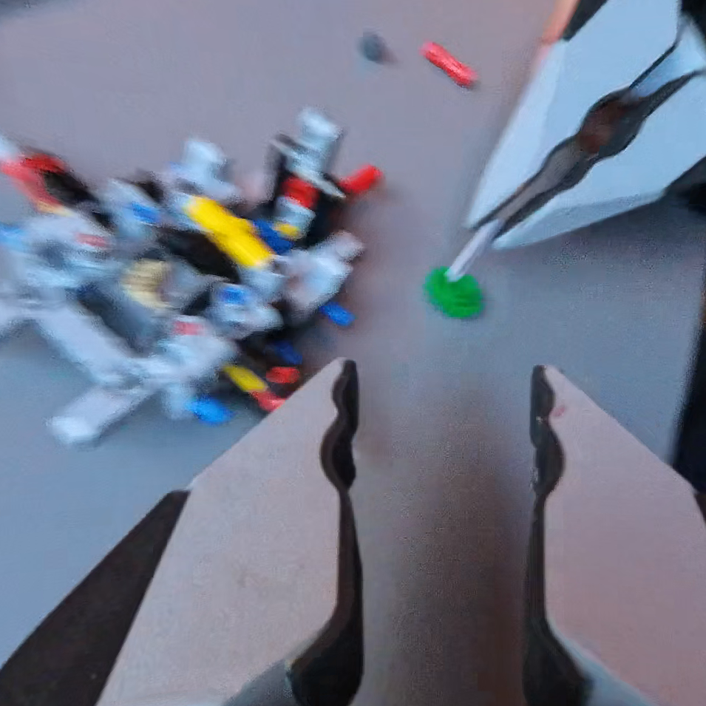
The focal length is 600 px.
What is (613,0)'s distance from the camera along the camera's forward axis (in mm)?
194

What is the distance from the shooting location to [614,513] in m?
0.081

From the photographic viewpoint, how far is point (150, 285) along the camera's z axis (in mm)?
168

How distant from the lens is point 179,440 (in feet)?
0.566

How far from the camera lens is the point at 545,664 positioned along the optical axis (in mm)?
65

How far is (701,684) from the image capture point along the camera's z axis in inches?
2.22

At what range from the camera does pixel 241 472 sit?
0.100 m

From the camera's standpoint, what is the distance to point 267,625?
0.071m

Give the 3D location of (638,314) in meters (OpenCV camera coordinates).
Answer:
(0.136, -0.017, 0.268)

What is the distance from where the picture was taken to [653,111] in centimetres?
19.8

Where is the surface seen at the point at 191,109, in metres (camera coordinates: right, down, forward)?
(-0.053, -0.082, 0.233)

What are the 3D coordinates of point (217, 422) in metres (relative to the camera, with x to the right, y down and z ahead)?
(-0.037, 0.022, 0.178)
